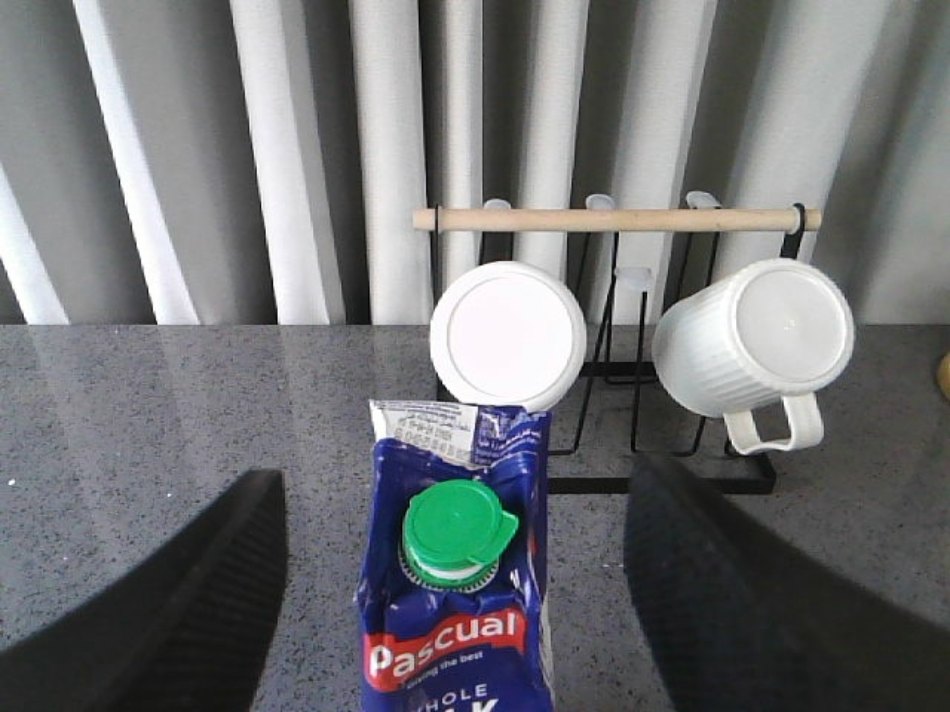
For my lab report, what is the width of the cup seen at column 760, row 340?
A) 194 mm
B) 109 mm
B)
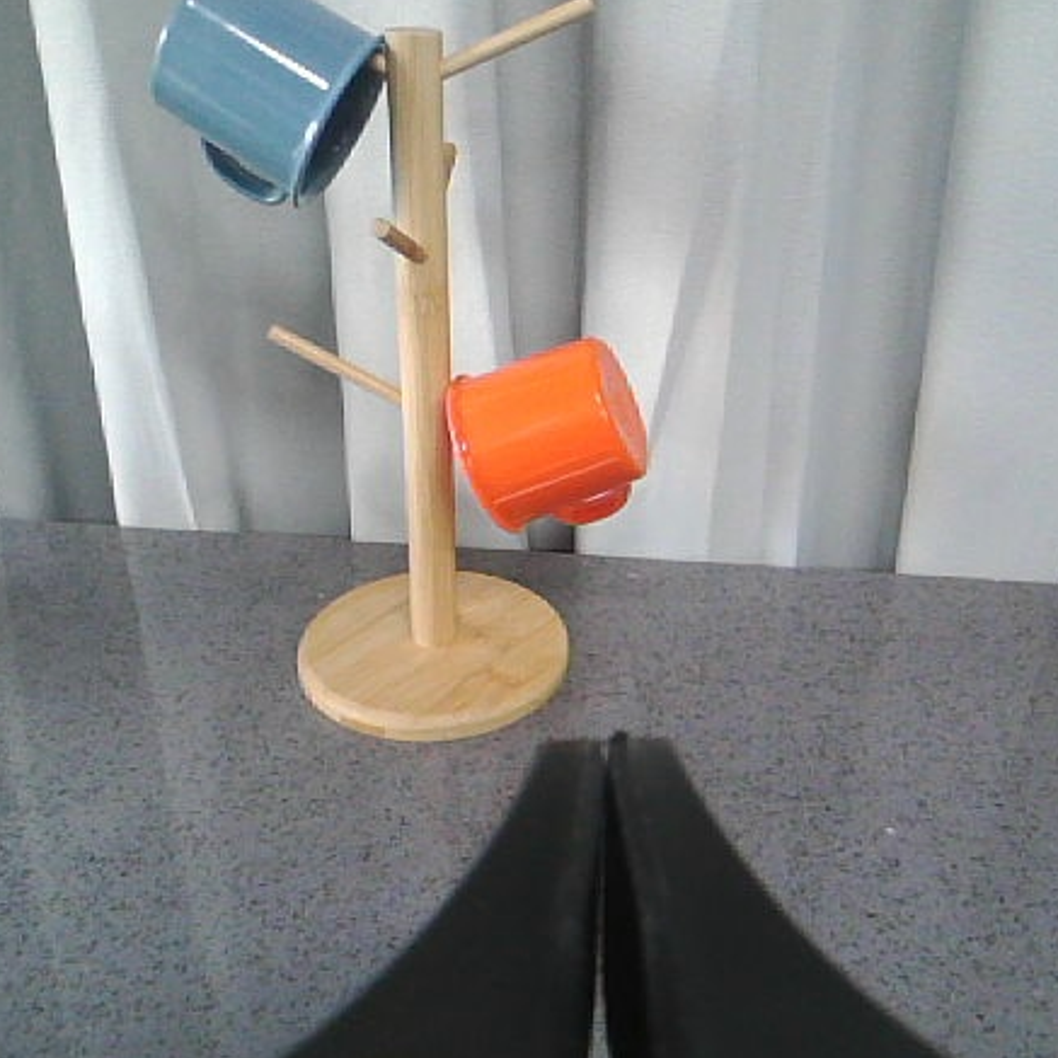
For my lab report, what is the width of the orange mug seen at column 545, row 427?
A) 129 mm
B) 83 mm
B)
